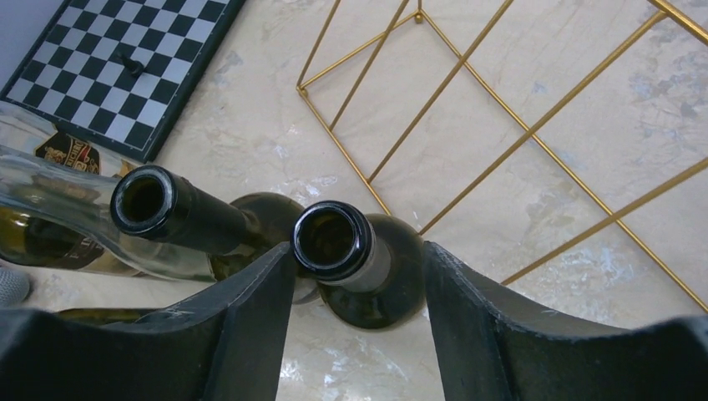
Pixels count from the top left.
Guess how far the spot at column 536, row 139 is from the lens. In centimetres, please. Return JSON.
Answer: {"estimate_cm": 40.4}
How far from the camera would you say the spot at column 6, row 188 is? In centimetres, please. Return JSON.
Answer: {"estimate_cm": 17.8}
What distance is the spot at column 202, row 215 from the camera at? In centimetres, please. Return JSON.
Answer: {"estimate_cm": 15.7}
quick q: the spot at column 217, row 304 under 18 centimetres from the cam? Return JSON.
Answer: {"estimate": true}
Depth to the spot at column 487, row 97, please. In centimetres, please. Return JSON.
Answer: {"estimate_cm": 44.0}
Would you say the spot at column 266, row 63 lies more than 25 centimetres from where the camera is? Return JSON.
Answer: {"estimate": true}
